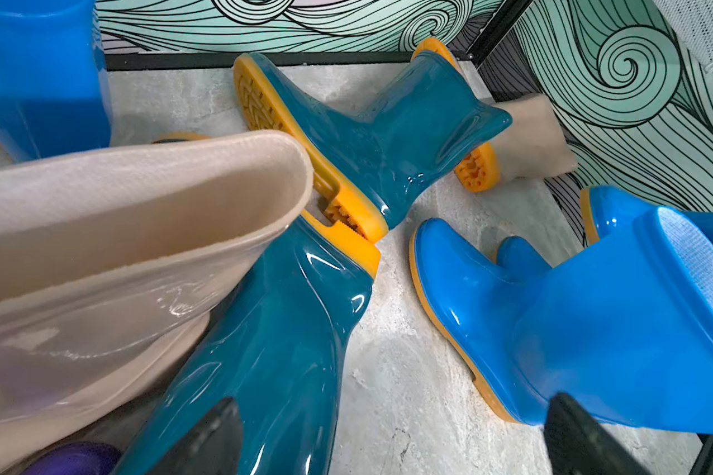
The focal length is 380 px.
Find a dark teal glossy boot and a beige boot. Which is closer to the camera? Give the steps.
Dark teal glossy boot: at (269, 356), depth: about 28.9 cm
Beige boot: at (526, 151), depth: about 64.0 cm
Depths: 28.9 < 64.0
Closer to the camera: dark teal glossy boot
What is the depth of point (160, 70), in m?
0.438
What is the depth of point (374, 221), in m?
0.406
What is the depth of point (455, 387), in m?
0.432
